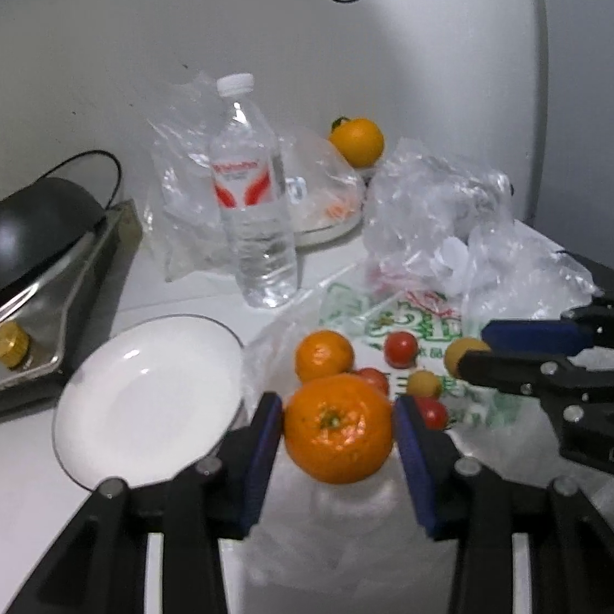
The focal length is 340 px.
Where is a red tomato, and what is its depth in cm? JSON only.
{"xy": [399, 349], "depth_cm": 25.1}
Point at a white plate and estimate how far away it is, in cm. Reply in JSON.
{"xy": [153, 399], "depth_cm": 24.2}
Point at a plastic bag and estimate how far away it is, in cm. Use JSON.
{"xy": [424, 199], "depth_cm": 29.3}
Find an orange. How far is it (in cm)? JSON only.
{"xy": [336, 419], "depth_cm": 11.0}
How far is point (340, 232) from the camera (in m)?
0.421
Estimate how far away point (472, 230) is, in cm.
29.6
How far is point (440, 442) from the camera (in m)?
0.088
